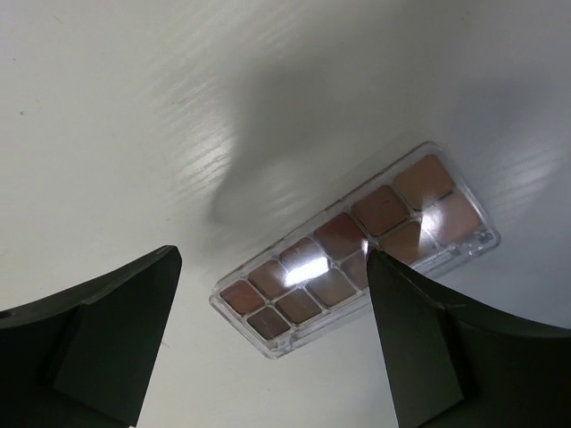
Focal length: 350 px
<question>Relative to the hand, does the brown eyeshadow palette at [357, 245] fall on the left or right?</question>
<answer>right</answer>
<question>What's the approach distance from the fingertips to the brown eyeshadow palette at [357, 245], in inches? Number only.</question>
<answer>0.4</answer>
